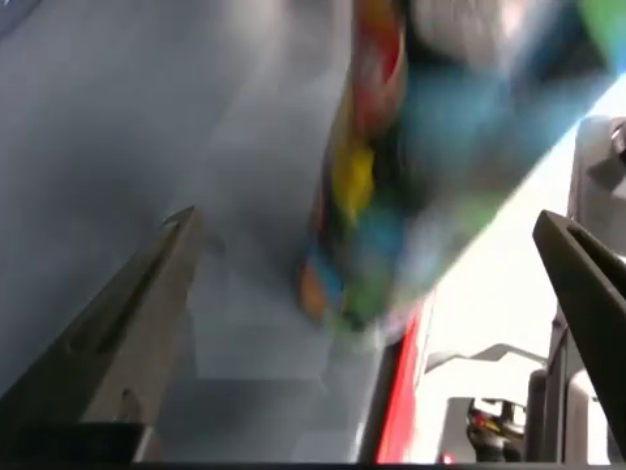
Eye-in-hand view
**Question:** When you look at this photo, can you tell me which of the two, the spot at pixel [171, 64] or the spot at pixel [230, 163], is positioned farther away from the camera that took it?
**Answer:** spot at pixel [171, 64]

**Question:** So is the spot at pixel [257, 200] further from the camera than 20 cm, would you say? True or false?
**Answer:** true

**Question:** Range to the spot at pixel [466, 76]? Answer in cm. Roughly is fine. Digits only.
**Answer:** 9

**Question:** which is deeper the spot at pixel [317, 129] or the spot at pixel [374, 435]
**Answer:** spot at pixel [317, 129]

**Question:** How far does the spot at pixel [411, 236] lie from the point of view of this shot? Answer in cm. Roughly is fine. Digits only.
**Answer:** 13

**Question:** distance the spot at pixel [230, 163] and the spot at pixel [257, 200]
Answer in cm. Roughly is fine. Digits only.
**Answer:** 3

